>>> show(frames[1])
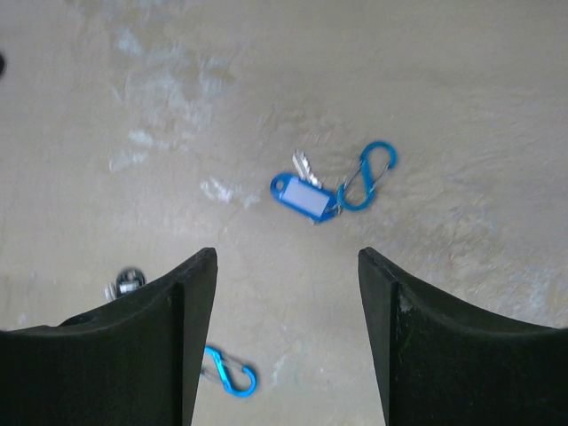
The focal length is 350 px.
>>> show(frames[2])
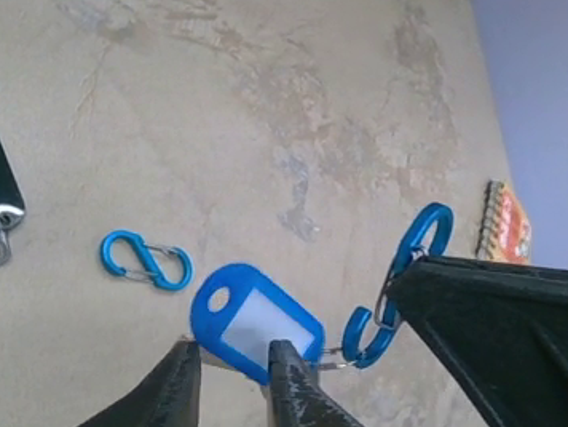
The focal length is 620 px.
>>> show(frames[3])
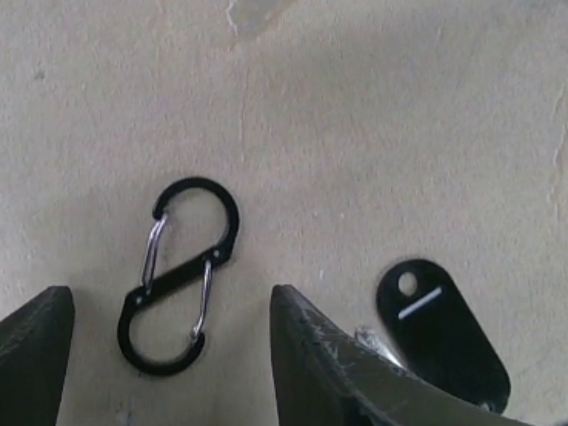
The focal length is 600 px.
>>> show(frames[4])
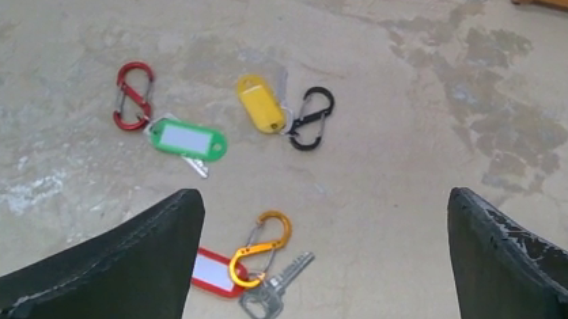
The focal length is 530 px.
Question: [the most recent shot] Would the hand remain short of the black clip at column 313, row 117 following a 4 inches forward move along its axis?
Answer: yes

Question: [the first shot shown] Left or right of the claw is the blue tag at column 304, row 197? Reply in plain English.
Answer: That's right.

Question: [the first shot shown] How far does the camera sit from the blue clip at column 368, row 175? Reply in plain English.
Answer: It's 9 inches away.

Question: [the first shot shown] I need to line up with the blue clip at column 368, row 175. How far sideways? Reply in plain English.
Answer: For the blue clip at column 368, row 175: 2 inches to the right.

